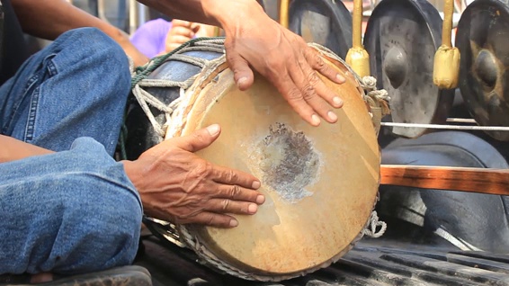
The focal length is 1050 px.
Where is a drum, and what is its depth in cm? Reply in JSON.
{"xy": [270, 152], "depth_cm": 133.2}
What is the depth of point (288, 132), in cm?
134.1
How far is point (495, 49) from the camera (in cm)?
184.2
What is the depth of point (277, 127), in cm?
133.4
